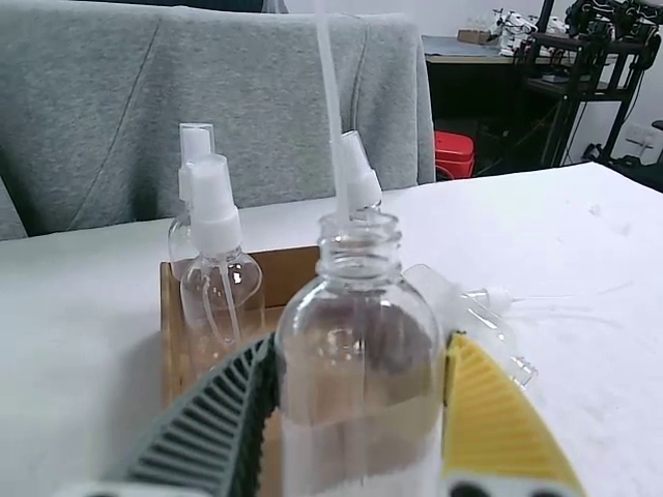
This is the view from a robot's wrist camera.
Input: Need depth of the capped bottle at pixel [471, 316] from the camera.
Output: It's roughly 39.4 cm from the lens.
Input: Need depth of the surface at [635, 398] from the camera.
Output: It's roughly 32.2 cm from the lens.
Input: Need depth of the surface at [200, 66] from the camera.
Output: It's roughly 45.3 cm from the lens.
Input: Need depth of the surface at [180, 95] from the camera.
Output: It's roughly 46.2 cm from the lens.
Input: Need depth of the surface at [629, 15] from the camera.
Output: It's roughly 169.2 cm from the lens.
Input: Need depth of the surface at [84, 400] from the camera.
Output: It's roughly 31.2 cm from the lens.
